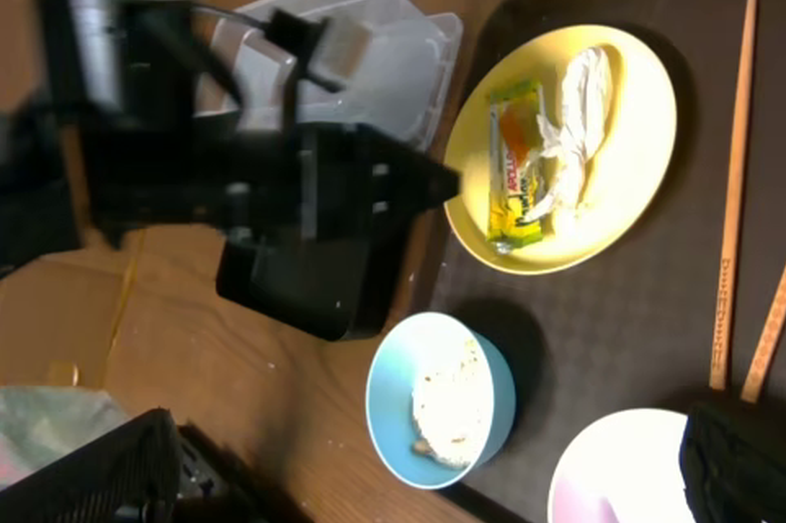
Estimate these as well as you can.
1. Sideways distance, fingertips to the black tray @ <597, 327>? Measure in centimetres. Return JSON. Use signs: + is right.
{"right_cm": 11.4}
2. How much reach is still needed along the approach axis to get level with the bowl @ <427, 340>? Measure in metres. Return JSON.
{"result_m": 0.275}
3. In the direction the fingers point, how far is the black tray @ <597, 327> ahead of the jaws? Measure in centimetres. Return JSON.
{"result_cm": 22.4}
